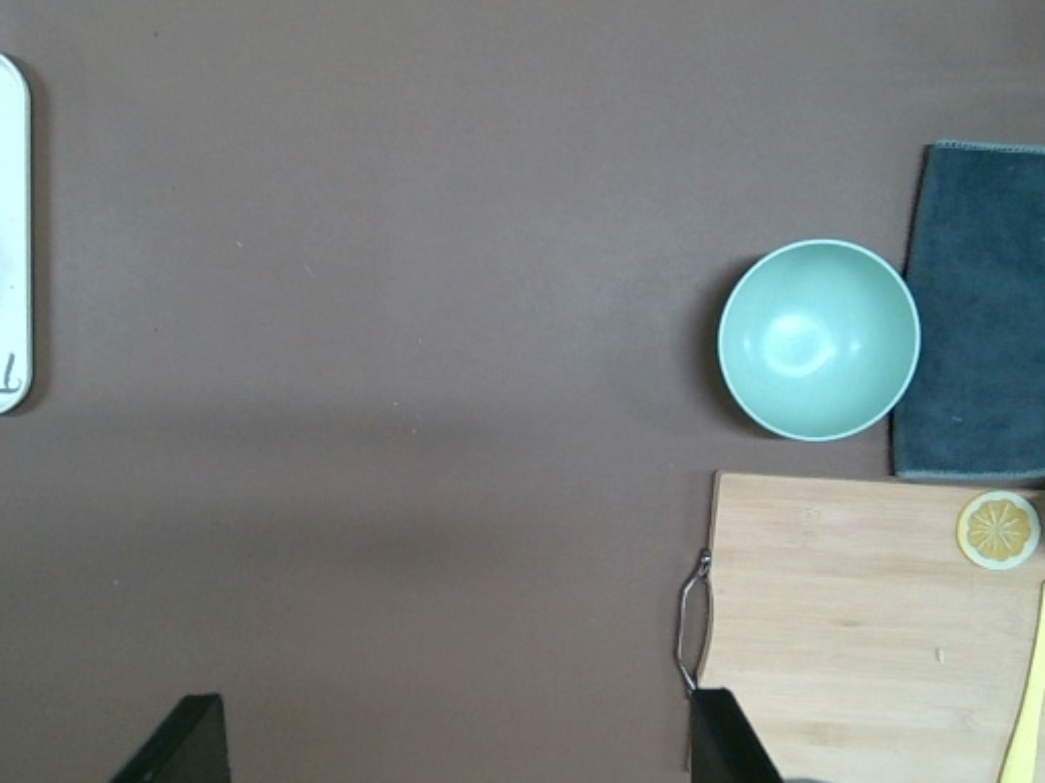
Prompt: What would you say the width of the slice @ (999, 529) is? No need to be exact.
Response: About 6 cm.

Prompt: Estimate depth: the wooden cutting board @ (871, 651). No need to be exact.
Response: About 58 cm.

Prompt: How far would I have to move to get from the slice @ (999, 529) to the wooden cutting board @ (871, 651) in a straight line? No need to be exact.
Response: About 13 cm.

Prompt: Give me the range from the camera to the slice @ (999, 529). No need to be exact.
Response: About 57 cm.

